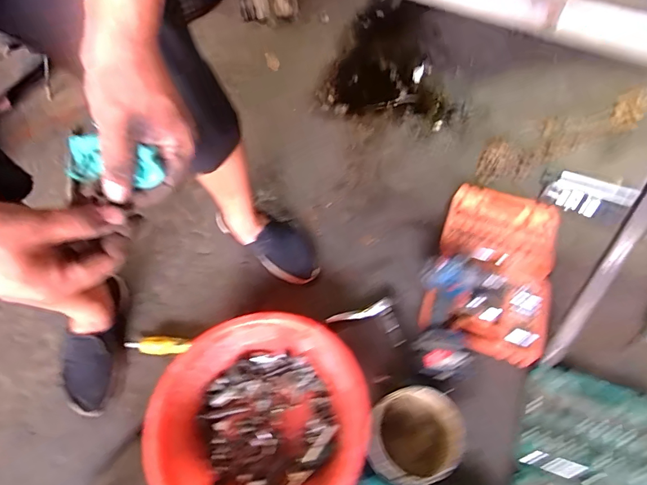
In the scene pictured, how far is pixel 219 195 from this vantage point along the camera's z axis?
0.904m

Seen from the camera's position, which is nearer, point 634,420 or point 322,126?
point 634,420

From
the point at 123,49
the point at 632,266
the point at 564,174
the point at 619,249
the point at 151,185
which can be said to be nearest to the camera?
the point at 123,49

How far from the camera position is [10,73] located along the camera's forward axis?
4.093 feet

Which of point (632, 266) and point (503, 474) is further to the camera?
point (632, 266)

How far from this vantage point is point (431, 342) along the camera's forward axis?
80.2 cm

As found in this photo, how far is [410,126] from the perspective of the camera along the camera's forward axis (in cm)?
119.5

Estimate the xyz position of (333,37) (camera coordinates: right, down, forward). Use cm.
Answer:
(4.0, -69.6, 140.9)

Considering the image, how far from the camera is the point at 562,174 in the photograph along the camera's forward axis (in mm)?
1060

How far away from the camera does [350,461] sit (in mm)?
697

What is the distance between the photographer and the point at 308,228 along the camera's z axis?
1022 millimetres

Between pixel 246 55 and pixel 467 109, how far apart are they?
786 millimetres

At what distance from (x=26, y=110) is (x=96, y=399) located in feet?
2.980

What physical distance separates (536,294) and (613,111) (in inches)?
27.91

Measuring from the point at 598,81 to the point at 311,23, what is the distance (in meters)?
0.949

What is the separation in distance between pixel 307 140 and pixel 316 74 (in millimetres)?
294

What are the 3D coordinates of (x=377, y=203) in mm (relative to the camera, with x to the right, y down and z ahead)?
(144, -101, 1057)

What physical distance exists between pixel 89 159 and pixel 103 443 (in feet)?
2.157

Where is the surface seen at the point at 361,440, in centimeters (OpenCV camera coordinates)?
(6.9, 34.5, 70.5)

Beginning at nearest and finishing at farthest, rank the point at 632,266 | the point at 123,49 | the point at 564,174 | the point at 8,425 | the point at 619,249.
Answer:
the point at 123,49 → the point at 619,249 → the point at 8,425 → the point at 632,266 → the point at 564,174

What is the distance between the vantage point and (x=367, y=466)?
0.719 m

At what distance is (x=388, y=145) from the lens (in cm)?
117.3

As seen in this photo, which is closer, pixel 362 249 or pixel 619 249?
pixel 619 249
